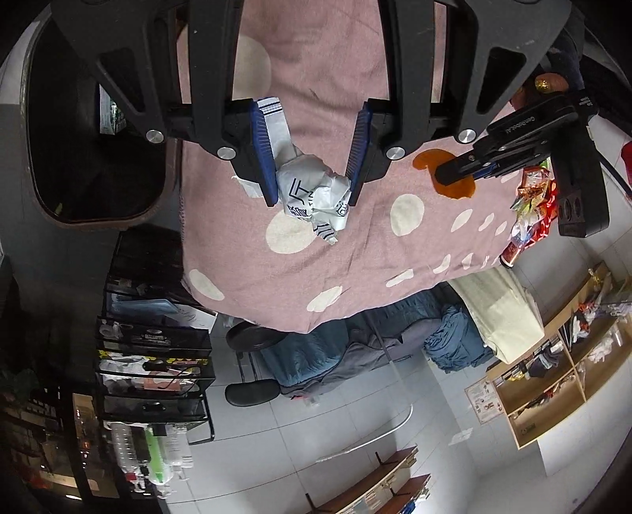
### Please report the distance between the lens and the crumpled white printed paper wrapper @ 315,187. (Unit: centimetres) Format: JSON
{"value_cm": 10.8}

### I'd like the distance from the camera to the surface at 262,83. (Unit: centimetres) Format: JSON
{"value_cm": 13.3}

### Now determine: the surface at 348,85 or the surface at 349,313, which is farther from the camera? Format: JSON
{"value": "surface at 349,313"}

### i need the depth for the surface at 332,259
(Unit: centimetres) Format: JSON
{"value_cm": 33.0}

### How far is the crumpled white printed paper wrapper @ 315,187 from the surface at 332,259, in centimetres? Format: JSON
{"value_cm": 22.5}

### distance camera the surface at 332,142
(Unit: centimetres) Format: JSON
{"value_cm": 19.2}

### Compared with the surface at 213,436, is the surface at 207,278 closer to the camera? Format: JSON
{"value": true}

